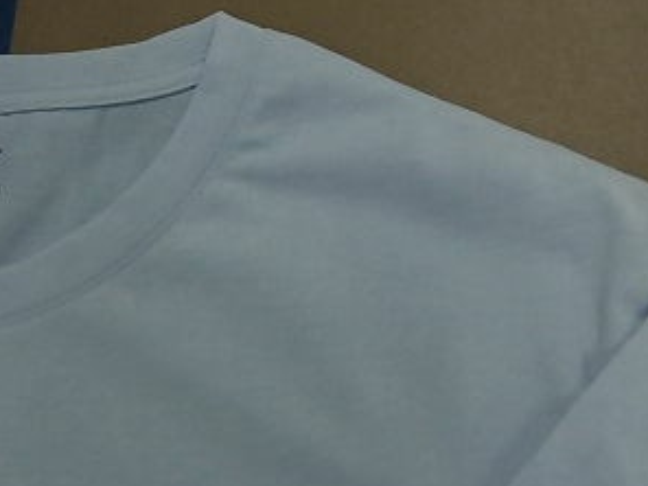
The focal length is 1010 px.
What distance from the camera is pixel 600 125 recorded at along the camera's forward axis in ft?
1.06

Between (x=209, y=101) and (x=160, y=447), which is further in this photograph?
(x=209, y=101)

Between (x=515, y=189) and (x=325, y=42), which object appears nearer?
(x=515, y=189)

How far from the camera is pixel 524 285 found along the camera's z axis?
0.31 metres

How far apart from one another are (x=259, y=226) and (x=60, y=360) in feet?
0.23

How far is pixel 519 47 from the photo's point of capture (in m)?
0.33

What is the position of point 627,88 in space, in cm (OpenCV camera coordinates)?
(10.0, -5.1, 32.7)

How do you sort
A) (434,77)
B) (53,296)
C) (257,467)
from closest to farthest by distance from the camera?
(257,467)
(53,296)
(434,77)

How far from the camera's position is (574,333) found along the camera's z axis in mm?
300

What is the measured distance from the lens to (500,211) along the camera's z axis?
31.4 centimetres

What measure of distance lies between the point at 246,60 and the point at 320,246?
7.1cm

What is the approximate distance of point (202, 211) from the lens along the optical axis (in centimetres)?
31.9

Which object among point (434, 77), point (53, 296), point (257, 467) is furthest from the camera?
point (434, 77)

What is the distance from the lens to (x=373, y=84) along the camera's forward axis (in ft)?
1.09

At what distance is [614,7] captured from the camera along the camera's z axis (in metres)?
0.34

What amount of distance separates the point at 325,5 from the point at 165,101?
64 millimetres

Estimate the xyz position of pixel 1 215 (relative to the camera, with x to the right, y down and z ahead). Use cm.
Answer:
(-10.1, -0.9, 32.2)

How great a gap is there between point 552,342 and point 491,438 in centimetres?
3.4

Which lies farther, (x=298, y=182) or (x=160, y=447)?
(x=298, y=182)

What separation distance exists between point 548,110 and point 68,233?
15.8 cm

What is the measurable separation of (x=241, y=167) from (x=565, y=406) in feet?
0.40

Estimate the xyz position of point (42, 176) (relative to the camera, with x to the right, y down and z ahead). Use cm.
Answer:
(-9.0, -2.2, 32.6)

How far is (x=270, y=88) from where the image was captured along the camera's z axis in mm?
332
